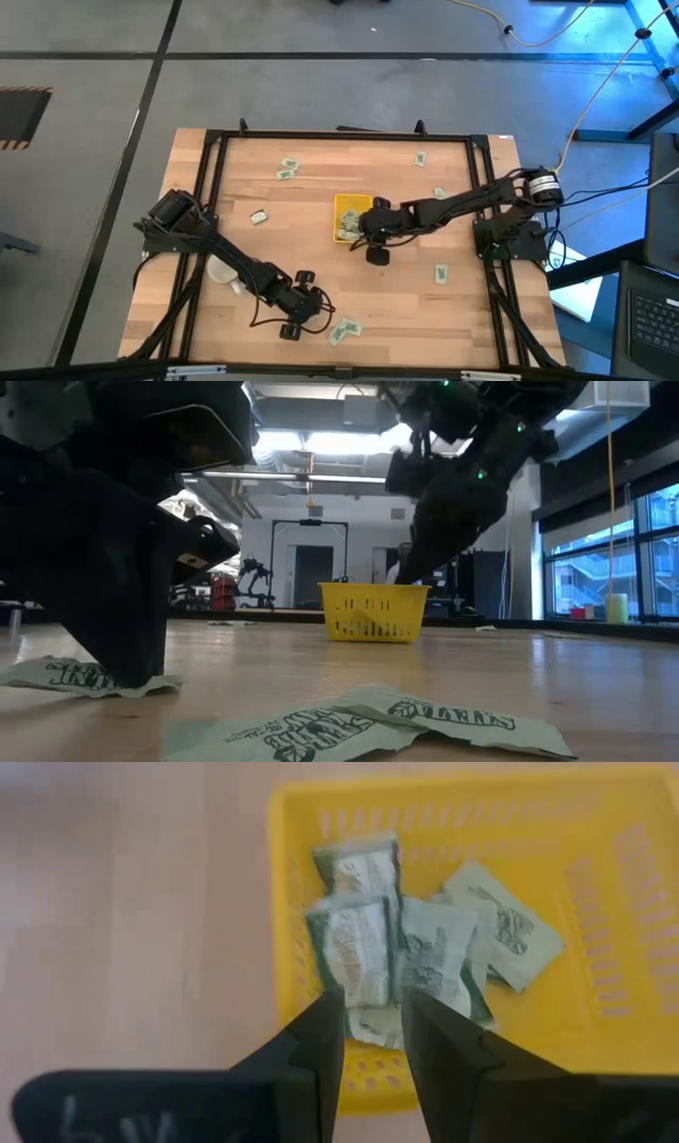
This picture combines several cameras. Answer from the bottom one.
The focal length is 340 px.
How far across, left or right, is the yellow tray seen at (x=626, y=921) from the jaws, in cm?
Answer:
11.1 centimeters to the right
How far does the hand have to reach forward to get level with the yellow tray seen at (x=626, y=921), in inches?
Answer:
about 1.7 inches
